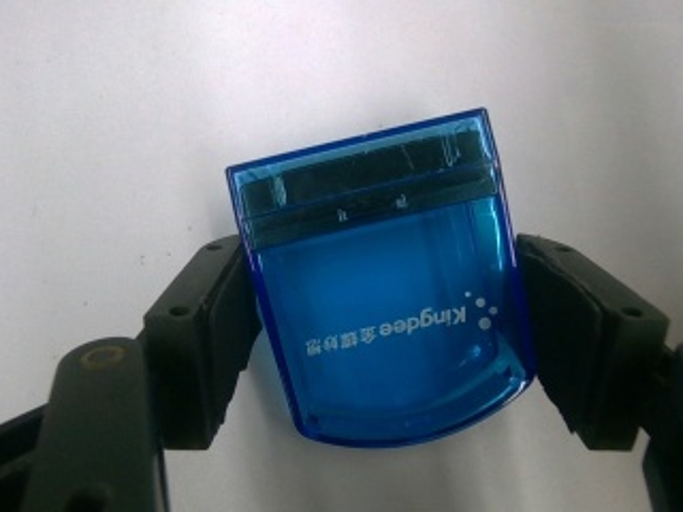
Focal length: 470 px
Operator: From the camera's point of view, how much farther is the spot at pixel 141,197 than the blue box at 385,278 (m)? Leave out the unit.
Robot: 0.028
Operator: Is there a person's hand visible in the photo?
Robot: No, there isn't a person's hand in view.
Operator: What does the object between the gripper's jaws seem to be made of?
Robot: Translucent plastic
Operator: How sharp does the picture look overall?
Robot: Slightly soft and grainy
